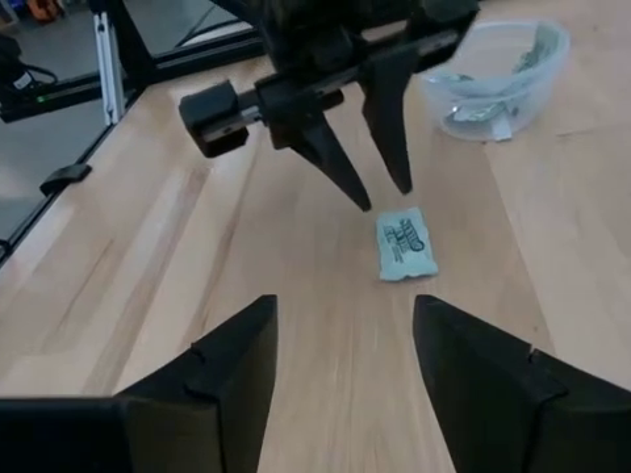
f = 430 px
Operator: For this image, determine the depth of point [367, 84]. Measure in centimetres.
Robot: roughly 26.0 cm
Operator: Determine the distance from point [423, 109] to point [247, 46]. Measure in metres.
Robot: roughly 0.313 m
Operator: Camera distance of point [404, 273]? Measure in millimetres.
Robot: roughly 252 mm
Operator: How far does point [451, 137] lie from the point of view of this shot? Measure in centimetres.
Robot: roughly 34.0 cm
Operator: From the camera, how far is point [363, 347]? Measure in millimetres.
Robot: roughly 227 mm
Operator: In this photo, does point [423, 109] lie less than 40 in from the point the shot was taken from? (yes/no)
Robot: yes
